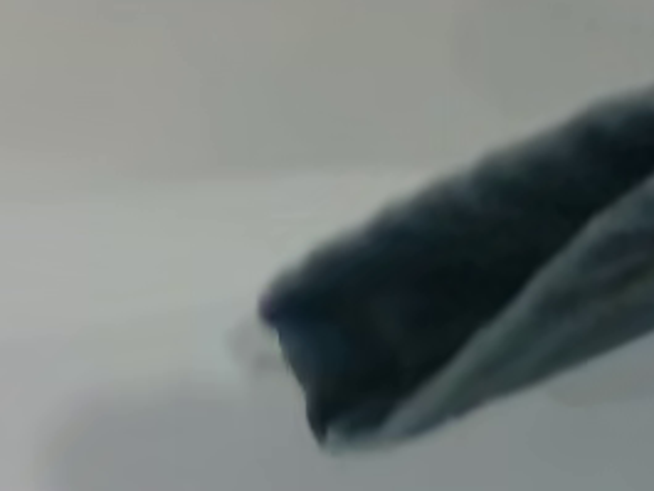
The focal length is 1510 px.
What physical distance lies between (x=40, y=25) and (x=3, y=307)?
2.25 inches

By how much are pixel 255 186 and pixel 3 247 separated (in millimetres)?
49

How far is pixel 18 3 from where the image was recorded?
30.8 centimetres

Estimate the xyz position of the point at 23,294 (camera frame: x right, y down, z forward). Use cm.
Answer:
(-5.7, 1.0, 29.3)

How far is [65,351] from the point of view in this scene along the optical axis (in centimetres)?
29.1

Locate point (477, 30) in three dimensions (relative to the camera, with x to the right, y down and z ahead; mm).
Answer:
(30, -43, 305)

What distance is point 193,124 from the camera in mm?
302

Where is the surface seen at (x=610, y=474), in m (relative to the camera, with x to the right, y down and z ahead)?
(0.054, 0.044, 0.282)

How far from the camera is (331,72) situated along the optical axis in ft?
0.995

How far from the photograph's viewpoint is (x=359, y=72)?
0.303m

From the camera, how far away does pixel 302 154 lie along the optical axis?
29.9cm

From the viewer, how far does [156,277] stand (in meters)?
0.294

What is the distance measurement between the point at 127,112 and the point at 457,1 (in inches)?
2.74

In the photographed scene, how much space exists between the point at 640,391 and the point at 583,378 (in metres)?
0.011

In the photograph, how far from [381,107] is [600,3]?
0.050 m

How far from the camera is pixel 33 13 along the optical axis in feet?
1.009

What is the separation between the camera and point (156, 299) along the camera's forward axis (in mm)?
293

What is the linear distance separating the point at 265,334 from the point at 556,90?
76 millimetres
